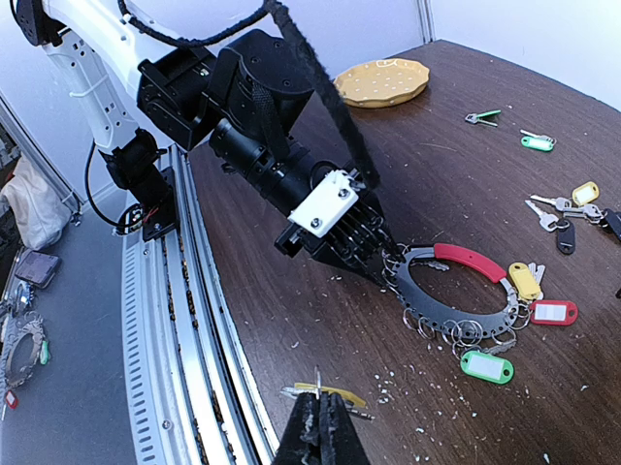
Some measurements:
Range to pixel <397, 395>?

249 millimeters

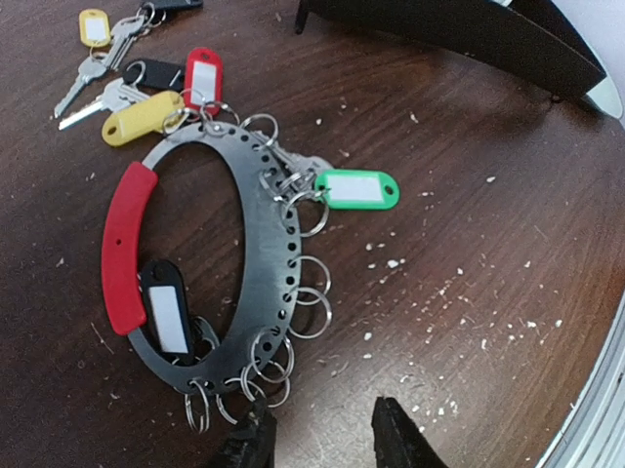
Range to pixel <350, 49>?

206 millimeters

